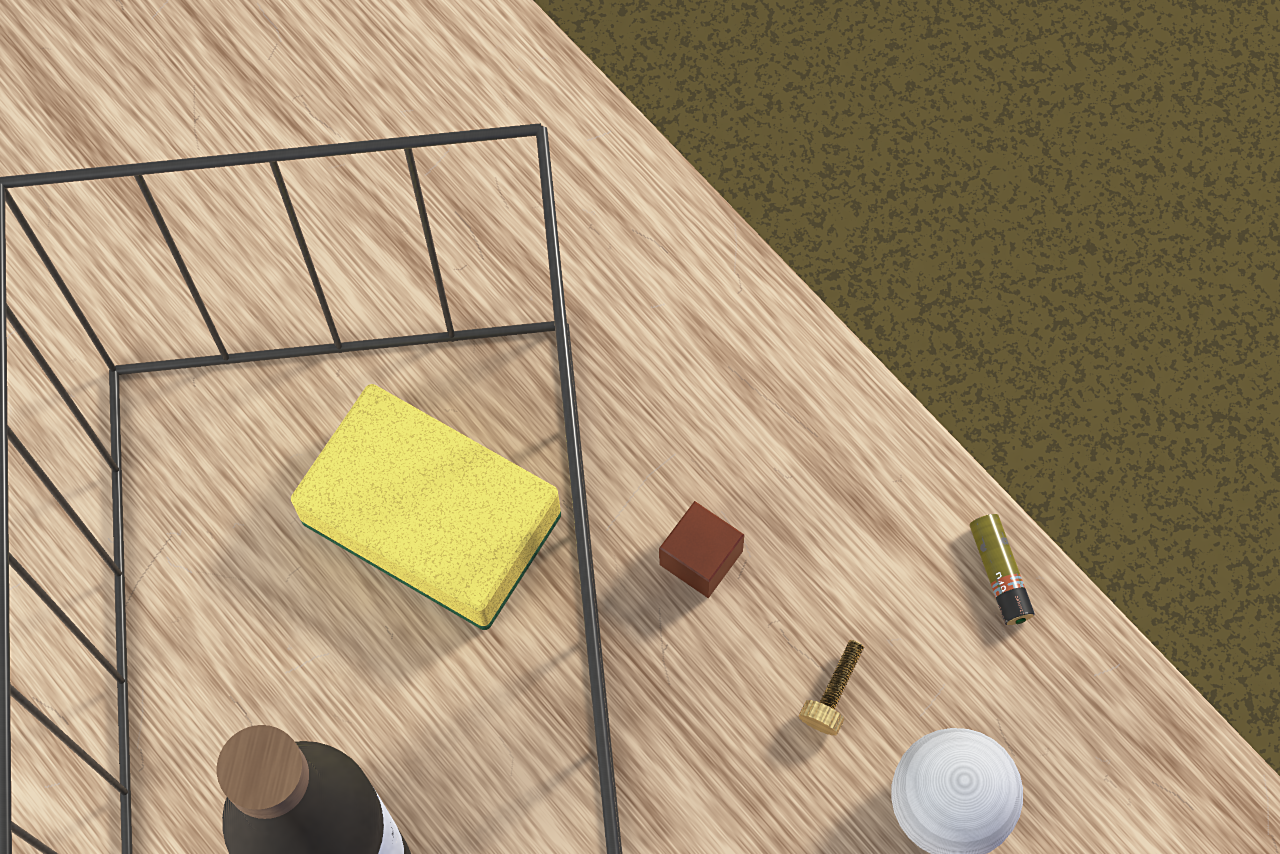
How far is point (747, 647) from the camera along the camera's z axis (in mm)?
1066

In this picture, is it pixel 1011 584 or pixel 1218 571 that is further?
pixel 1218 571

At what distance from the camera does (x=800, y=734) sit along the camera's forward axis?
1052mm

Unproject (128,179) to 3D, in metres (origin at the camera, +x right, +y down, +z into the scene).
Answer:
(-0.253, -0.122, 1.153)

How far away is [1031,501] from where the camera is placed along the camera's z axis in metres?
2.067

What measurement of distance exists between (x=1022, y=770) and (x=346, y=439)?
0.340 m

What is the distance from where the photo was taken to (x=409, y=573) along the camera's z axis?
104.9 cm

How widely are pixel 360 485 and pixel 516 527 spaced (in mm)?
74

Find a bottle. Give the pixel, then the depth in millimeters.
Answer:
[299,799], 827 millimeters

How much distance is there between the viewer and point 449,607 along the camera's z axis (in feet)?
3.497

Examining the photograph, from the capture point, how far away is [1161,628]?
6.645 ft

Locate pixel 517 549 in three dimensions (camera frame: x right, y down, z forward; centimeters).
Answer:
(-5.5, 5.5, 104.7)

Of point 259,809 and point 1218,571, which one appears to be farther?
point 1218,571

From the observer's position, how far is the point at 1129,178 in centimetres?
217.5

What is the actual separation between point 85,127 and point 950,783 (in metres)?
0.537

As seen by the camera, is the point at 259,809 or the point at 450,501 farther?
the point at 450,501

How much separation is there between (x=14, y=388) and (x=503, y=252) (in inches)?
9.57

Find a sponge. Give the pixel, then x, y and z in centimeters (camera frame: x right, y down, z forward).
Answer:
(427, 506), at (-9.6, 3.6, 105.4)

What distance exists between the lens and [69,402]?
1008 mm
